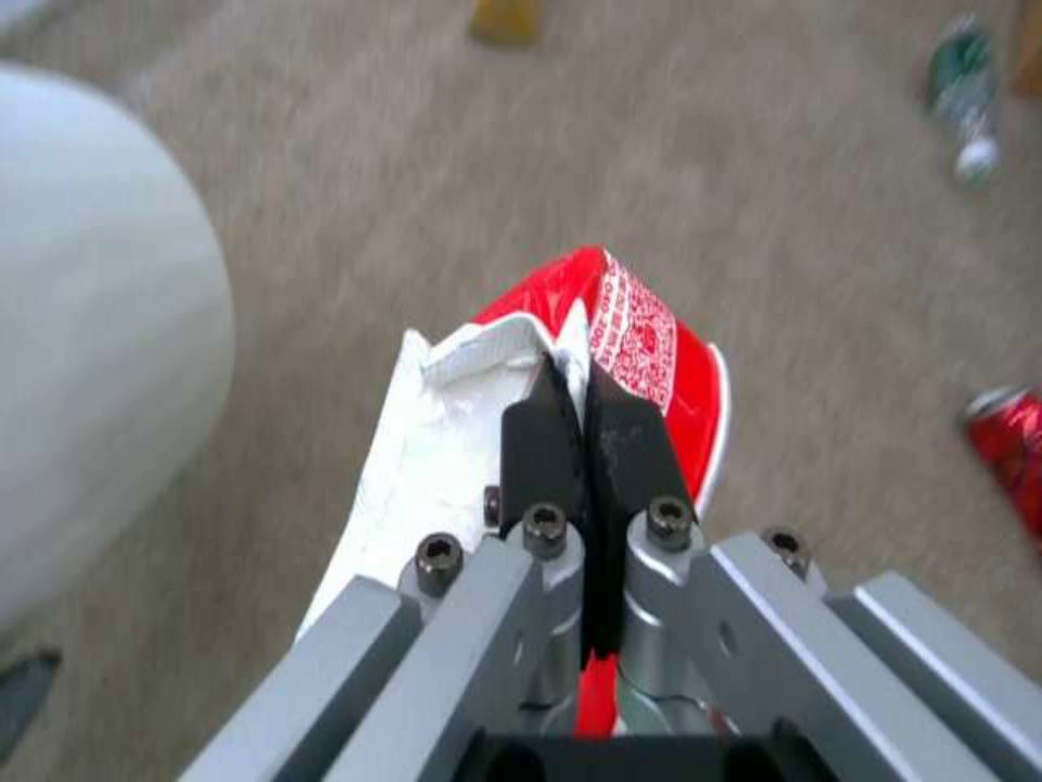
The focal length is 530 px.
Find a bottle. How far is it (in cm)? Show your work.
Position in the image: (961, 66)
Endpoints: (929, 100), (993, 98)
Size in the image = √((993 − 929)² + (100 − 98)²) = 64 px
Physical size ≈ 7.6 cm
Distance = focal length × physical size ÷ size in the image = 530 × 7.6 ÷ 64 = 62.9 cm
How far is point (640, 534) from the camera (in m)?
0.088
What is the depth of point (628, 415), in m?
0.111
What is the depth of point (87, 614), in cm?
41.6
